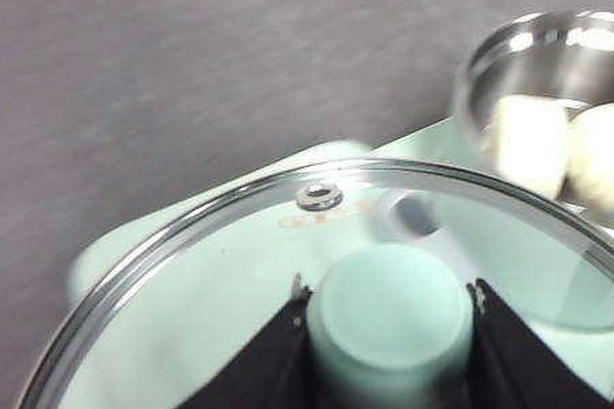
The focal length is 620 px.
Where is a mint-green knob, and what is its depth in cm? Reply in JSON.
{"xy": [389, 315], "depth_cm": 10.3}
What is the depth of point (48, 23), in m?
0.515
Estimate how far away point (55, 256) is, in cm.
38.7
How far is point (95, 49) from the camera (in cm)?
50.3
